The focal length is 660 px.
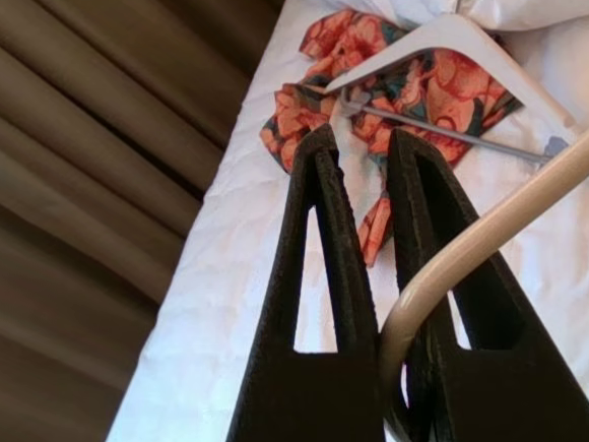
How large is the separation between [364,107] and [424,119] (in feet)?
0.333

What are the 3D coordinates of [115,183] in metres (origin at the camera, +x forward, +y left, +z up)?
(1.596, 0.435, 0.093)

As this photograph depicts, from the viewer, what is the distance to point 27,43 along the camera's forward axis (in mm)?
1461

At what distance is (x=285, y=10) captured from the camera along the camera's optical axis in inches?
47.95

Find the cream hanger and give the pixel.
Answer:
(529, 197)

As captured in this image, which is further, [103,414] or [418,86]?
[103,414]

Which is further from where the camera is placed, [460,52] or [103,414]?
[103,414]

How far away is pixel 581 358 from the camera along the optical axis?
523 millimetres

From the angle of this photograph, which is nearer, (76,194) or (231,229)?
(231,229)

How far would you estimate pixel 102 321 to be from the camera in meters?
1.633

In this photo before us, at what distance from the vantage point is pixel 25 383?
1.484 m

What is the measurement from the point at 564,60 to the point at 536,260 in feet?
0.804

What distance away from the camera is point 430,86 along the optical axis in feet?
2.525

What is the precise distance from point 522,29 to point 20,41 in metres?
1.166

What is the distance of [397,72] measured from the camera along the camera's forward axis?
0.823 meters

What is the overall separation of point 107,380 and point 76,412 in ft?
0.307

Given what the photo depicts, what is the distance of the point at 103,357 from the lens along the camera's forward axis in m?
1.621

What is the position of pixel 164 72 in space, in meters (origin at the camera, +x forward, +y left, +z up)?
(1.710, 0.344, 0.393)
